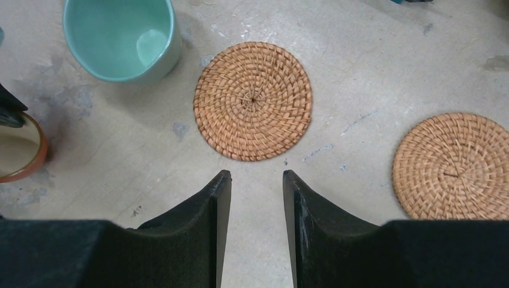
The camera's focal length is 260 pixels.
depth at the small cup seen at x=23, y=143: 9.3 inches.
the round brown woven coaster seen at x=253, y=100 grip opening: 4.1 inches.
the round brown woven coaster seen at x=253, y=100 camera range: 9.1 inches.
